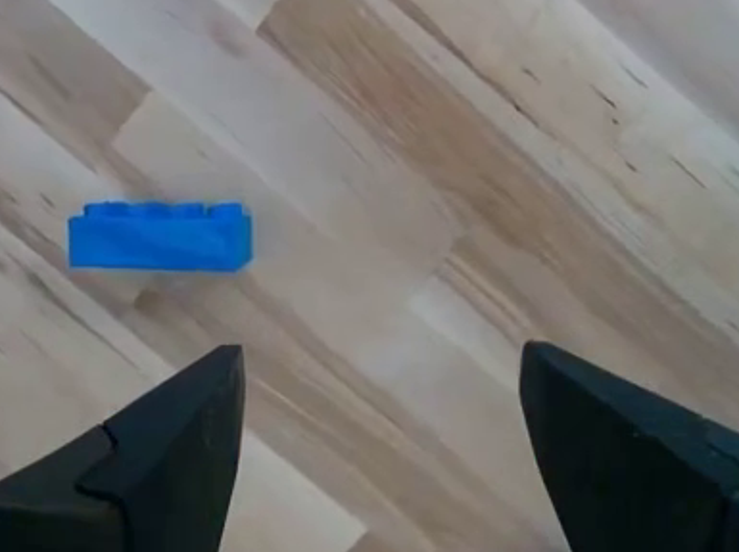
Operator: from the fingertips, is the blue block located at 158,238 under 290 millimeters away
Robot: Yes.
